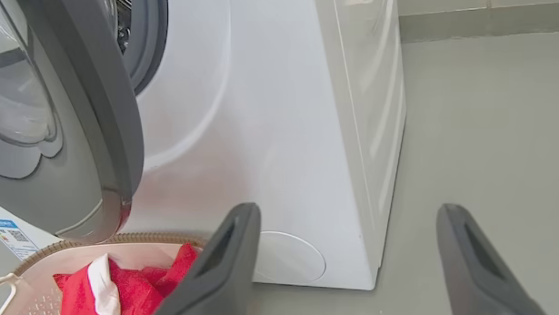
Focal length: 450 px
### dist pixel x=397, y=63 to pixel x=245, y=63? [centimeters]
39.1cm

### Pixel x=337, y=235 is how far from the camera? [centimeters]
47.8cm

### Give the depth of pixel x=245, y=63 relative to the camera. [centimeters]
37.3cm

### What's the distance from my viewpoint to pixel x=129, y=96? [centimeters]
28.2cm

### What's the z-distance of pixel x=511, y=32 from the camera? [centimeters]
96.0cm

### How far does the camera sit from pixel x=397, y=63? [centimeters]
69.1cm

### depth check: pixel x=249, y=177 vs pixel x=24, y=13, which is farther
pixel x=249, y=177

